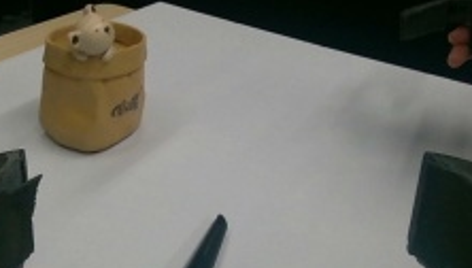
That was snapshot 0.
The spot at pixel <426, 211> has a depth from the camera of 99 mm.
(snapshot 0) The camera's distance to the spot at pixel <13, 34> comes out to 558 mm.
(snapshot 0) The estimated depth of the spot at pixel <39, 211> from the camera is 278 mm.
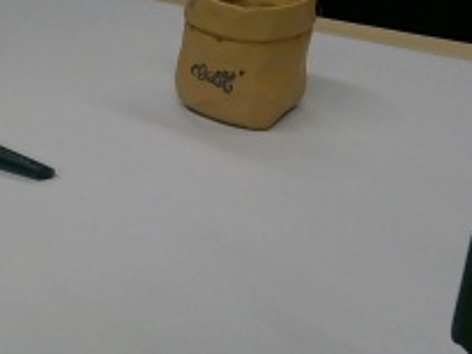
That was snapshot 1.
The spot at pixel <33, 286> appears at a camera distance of 211 mm.
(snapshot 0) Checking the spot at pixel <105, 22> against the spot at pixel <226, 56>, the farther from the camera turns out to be the spot at pixel <226, 56>.
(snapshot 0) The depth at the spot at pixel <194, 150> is 366 mm.
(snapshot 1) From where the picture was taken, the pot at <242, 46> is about 293 mm away.
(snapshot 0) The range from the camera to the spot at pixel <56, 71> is 311 mm.
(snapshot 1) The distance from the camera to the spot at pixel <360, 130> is 326 mm.
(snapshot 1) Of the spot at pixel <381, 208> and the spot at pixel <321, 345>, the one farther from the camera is the spot at pixel <381, 208>.
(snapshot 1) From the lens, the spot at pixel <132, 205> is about 259 mm away.
